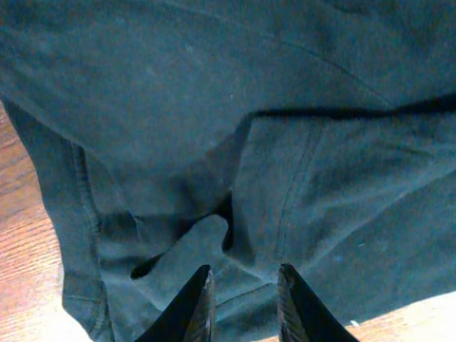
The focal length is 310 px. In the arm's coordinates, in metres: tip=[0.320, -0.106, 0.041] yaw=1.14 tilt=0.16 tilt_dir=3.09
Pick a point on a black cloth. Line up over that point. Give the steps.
Black cloth: pixel (312, 134)
Going straight down, the gripper lands at: (251, 231)
Error right in the image: about 0.021 m
Error up in the image: about 0.040 m
Image right, in the arm's axes = (cos(yaw), sin(yaw)) = (cos(1.14), sin(1.14)) = (0.418, 0.909)
Image up, in the arm's axes = (-sin(yaw), cos(yaw)) = (-0.909, 0.418)
Move = error right * image right + error up * image up = 0.021 * (0.418, 0.909) + 0.040 * (-0.909, 0.418) = (-0.028, 0.036) m
Target = tip + move = (0.320, -0.106) + (-0.028, 0.036) = (0.292, -0.070) m
Distance to move = sqrt((-0.028)^2 + 0.036^2) = 0.046 m
Already lined up (within 0.02 m)? 0.046 >= 0.02, so no
